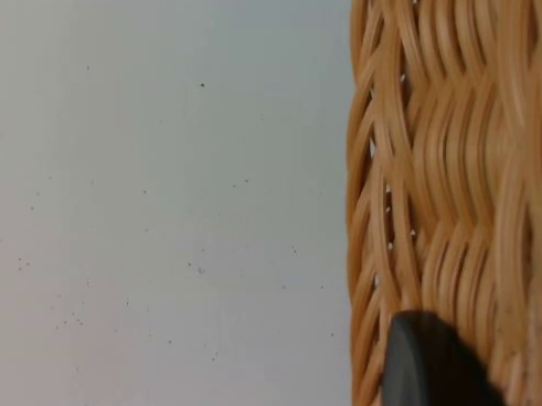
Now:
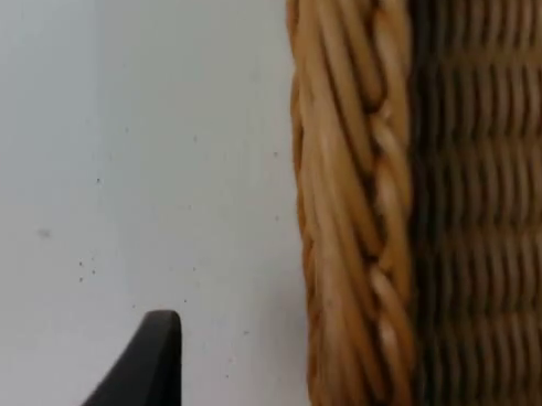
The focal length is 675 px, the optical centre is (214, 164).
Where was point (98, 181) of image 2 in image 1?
[28, 215]
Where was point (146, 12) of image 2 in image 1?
[58, 111]
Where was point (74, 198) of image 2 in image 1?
[12, 225]
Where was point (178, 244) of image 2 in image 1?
[79, 254]
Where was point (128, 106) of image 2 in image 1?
[47, 168]
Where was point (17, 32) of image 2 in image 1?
out of view
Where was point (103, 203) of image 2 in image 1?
[30, 228]
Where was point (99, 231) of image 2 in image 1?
[28, 246]
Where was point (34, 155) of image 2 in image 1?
out of view
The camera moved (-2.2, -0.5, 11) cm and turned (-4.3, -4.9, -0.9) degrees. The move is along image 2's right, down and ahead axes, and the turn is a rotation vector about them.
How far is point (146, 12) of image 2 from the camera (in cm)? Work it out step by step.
Match in image 1: (58, 111)
Lens distortion: small
With the camera's turn undone = (58, 111) rotated by (4.3, 4.9, 0.9) degrees = (118, 59)
Parallax in y = 59 − 12 = 47 px
Pixels from centre = 59 − 164 = -105 px
Depth = (focal length × move down − pixels from centre × move ahead) ÷ parallax = (675 × (-0.5) − (-105) × 11) ÷ 47 = (-337.5 − (-1155)) ÷ 47 = 817.5 ÷ 47 = 17.4 cm
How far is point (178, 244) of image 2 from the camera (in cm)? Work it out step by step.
Match in image 1: (79, 254)
Lens distortion: small
With the camera's turn undone = (79, 254) rotated by (4.3, 4.9, 0.9) degrees = (138, 200)
Parallax in y = 200 − 244 = -44 px
Pixels from centre = 200 − 164 = 36 px
Depth = (focal length × move down − pixels from centre × move ahead) ÷ parallax = (675 × (-0.5) − 36 × 11) ÷ (-44) = (-337.5 − 396) ÷ (-44) = -733.5 ÷ (-44) = 16.7 cm
